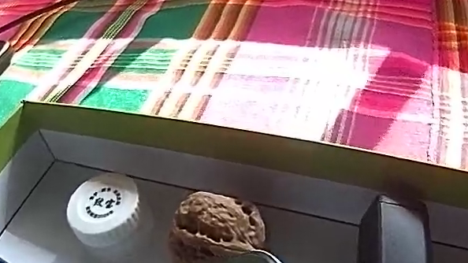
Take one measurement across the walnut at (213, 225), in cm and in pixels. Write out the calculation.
Real size ≈ 2.8 cm
Opposite edges: (169, 245), (255, 208)
Apparent size = √((255 − 169)² + (245 − 208)²) = 94 px
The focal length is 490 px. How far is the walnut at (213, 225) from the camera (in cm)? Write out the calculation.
Distance from the camera = focal length × real size ÷ apparent size = 490 × 2.8 ÷ 94 = 14.6 cm
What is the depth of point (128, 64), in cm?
24.6
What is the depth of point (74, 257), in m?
0.171
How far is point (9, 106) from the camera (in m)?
0.244
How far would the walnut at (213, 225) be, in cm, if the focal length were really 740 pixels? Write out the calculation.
Distance from the camera = focal length × real size ÷ apparent size = 740 × 2.8 ÷ 94 = 22.0 cm
